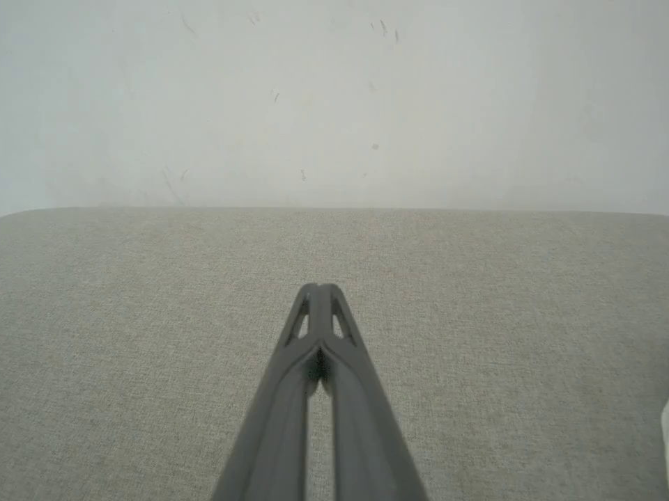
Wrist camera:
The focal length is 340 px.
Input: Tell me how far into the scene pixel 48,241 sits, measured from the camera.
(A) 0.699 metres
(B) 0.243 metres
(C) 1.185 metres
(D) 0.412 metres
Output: (D)
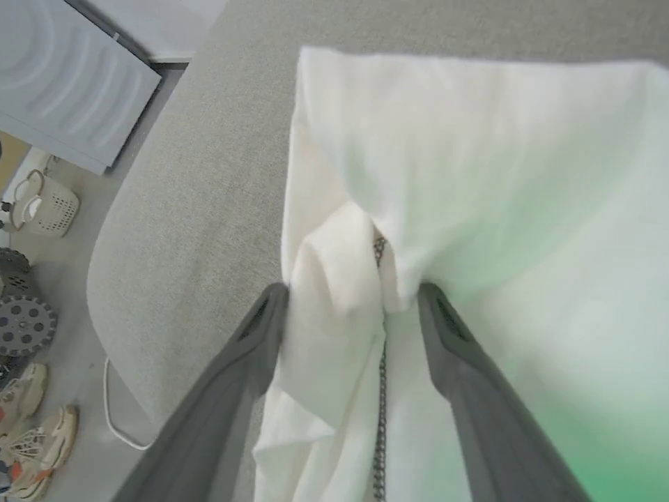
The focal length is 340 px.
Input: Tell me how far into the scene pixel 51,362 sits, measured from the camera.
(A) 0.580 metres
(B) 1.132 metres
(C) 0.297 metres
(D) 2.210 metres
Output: (B)
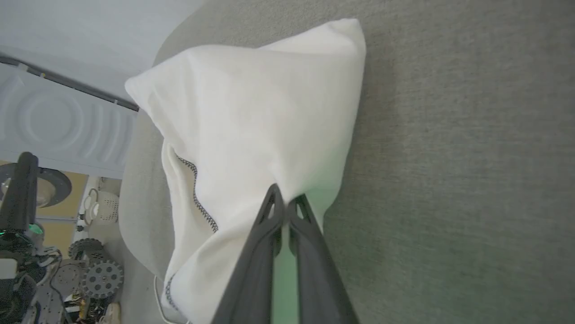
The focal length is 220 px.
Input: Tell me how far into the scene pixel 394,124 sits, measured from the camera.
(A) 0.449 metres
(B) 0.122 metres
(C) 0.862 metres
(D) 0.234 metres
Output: (B)
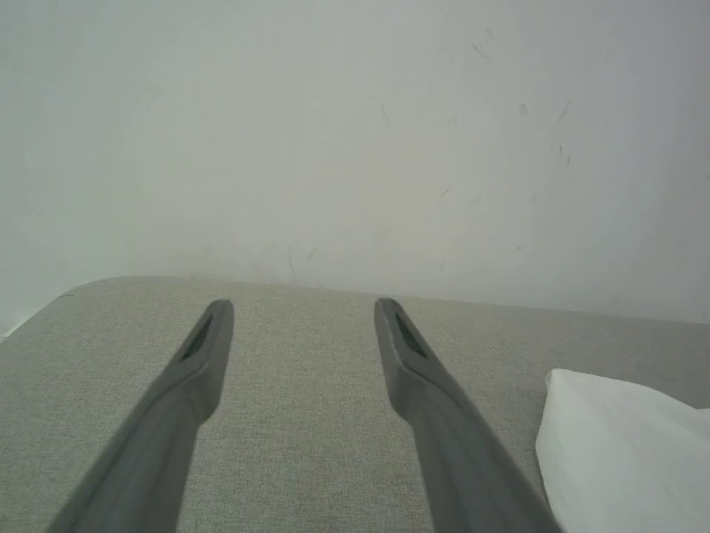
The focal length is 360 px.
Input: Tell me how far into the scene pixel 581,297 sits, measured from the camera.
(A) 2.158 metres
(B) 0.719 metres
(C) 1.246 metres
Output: (B)
